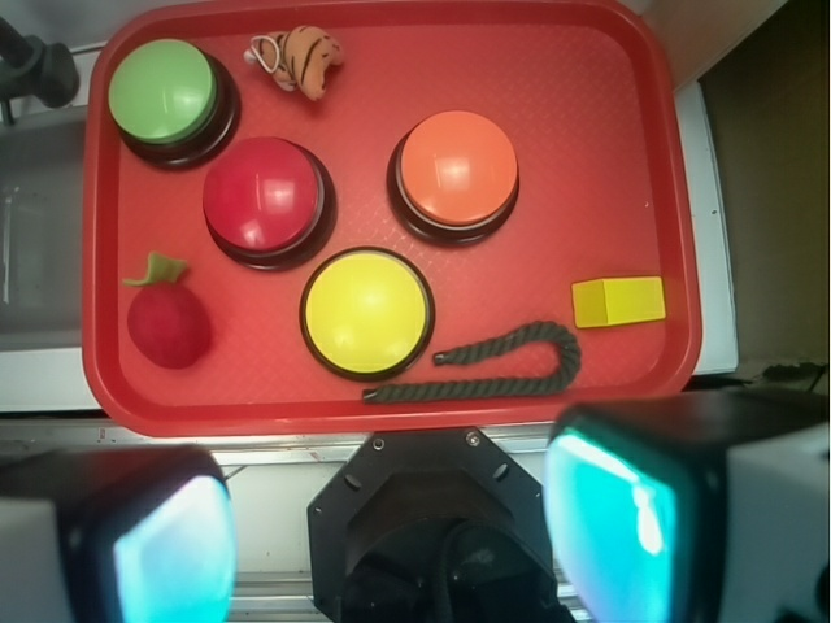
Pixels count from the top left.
the depth at the small striped tiger toy?
Answer:
266 mm
Which has the larger depth value, the green button located at 162,91 or the red tray?
Answer:
the red tray
What's the minimum gripper opening that fits around the orange button located at 456,171?
Answer:
76 mm
Report the point-to-point distance between the worktop located at 259,448 and the yellow button located at 369,308.
Answer:
127 mm
